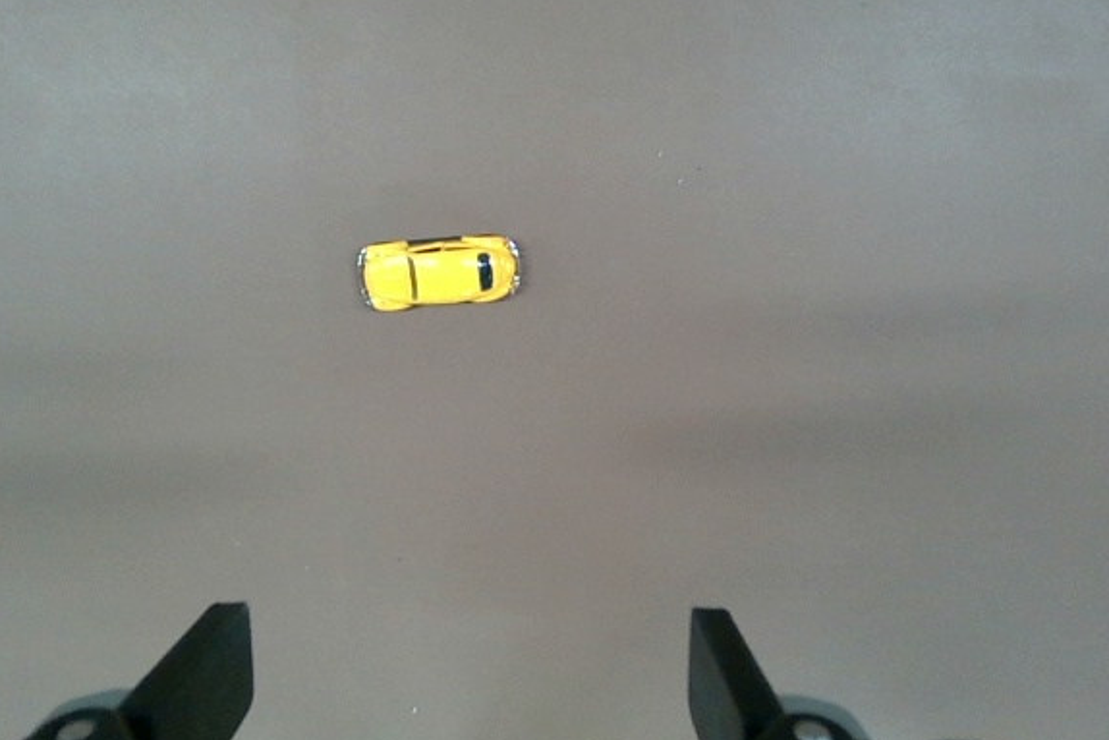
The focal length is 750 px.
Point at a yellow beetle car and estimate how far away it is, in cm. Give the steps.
Position in the image: (476, 267)
Edges: (361, 279), (520, 264)
Size in the image = sqrt((520 - 361)^2 + (279 - 264)^2) = 160 px
Real size ≈ 11.1 cm
Distance = focal length * real size / size in the image = 750 * 11.1 / 160 = 52.0 cm
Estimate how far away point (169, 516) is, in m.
0.58
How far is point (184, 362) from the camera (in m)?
0.55
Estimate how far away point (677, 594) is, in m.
0.60
